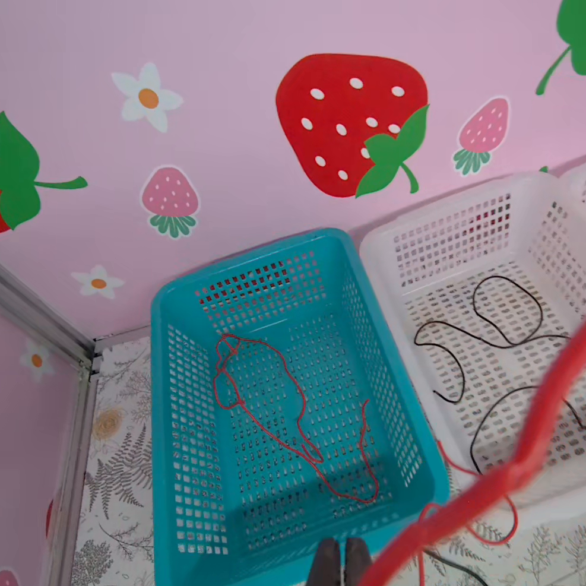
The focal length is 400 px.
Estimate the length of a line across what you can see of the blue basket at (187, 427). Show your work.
True size: about 26.3 cm
Edges: (153, 461), (405, 366)
Apparent size = sqrt((405 - 153)^2 + (461 - 366)^2) = 269 px
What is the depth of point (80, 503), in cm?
49.8
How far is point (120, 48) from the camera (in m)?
0.370
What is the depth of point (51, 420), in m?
0.568
